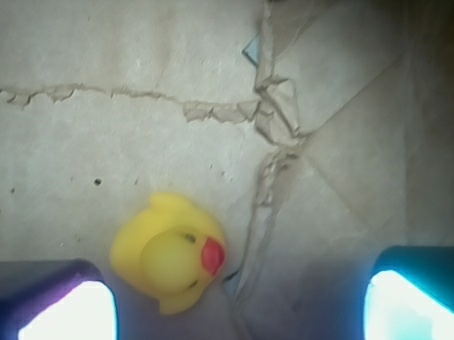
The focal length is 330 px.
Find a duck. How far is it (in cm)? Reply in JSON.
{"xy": [167, 252], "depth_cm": 8.7}
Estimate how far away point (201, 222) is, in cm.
10.0
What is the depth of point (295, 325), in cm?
10.8
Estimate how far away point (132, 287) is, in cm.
10.6
